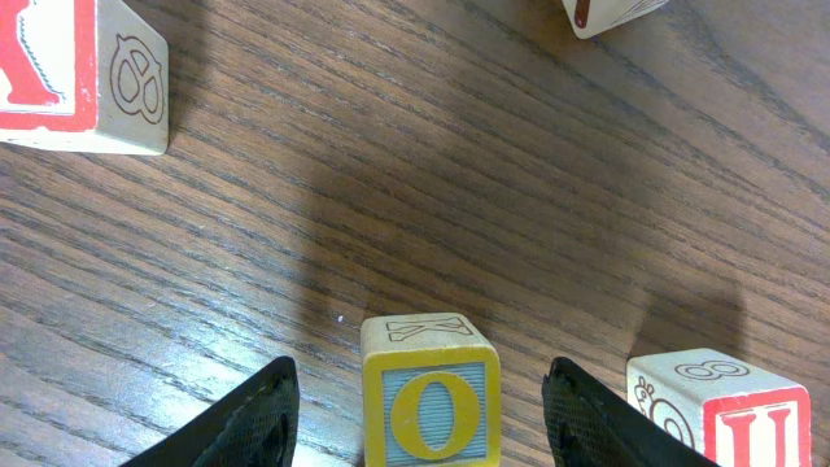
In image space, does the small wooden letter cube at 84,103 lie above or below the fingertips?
above
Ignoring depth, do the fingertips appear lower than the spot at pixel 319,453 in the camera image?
no
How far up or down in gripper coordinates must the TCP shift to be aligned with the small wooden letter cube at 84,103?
up: 6.0 centimeters
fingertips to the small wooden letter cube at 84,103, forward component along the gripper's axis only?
1.0 centimeters
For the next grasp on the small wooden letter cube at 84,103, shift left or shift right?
left
